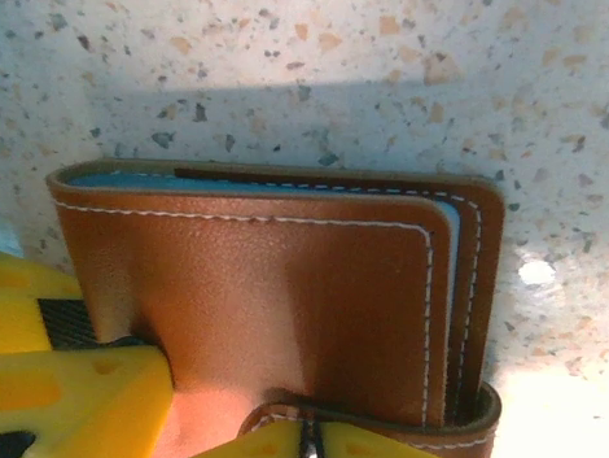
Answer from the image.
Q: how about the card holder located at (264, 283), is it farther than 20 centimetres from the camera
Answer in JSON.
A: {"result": false}
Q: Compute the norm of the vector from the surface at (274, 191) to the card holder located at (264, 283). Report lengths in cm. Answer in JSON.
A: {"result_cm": 1.5}
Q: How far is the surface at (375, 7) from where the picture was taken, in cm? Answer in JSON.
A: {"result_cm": 7.6}
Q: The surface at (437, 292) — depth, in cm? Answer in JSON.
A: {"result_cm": 7.4}
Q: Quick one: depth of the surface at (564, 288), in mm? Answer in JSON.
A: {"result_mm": 86}
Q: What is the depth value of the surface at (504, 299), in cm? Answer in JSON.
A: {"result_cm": 9.0}
